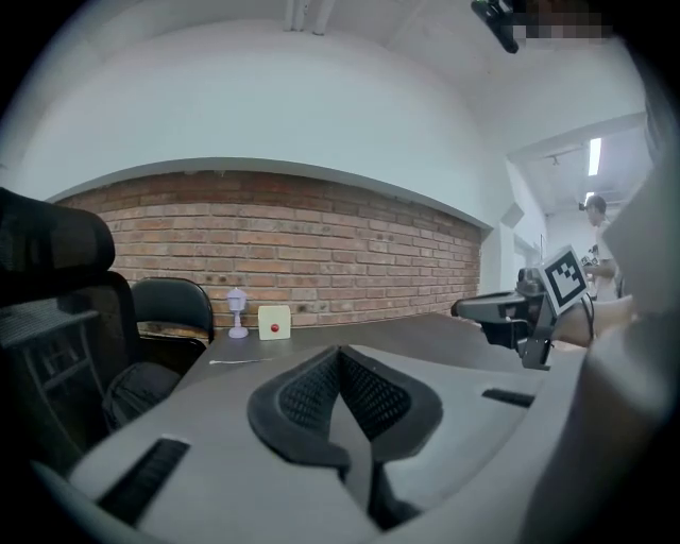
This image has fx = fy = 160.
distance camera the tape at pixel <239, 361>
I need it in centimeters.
~38.5cm

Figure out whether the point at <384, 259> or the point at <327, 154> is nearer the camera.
The point at <327, 154>

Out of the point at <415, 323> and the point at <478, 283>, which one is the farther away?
The point at <478, 283>

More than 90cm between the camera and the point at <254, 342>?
No

